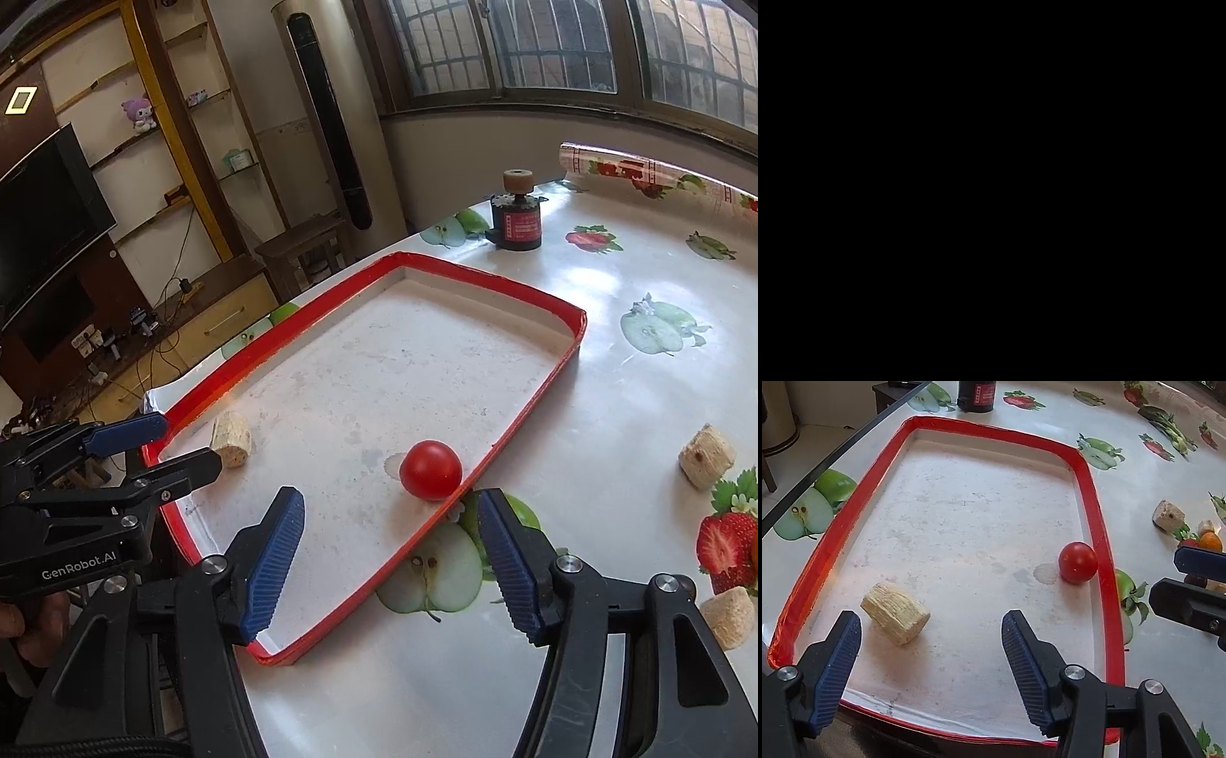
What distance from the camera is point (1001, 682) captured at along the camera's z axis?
171 mm

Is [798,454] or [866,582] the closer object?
[866,582]

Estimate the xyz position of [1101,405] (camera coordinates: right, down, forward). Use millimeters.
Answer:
(251, -337, 518)

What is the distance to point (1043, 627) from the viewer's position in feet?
0.658

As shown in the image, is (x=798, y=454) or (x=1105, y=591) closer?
(x=1105, y=591)

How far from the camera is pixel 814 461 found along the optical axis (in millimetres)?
1379

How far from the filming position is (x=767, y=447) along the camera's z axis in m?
1.330

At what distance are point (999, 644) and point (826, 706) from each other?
129mm

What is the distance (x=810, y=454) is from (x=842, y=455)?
1633mm

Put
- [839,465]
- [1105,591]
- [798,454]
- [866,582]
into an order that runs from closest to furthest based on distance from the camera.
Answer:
[866,582] → [1105,591] → [839,465] → [798,454]

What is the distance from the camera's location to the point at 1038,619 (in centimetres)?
20.3

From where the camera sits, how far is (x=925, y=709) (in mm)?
151

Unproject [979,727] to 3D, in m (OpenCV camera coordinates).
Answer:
(-0.004, 0.093, 0.152)

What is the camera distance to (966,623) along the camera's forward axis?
189 mm

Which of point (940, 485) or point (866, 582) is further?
point (940, 485)

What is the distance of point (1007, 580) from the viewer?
21.7 cm

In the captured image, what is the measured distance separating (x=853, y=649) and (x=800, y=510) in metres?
0.173

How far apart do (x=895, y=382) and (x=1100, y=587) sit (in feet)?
4.255

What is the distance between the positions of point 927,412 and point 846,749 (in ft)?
1.305

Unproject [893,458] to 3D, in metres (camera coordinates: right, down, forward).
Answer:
(-0.097, -0.110, 0.257)

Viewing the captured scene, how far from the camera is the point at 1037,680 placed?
0.084 m

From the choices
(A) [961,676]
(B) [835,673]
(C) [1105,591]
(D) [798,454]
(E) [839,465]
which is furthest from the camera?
(D) [798,454]

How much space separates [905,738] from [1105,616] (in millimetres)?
154
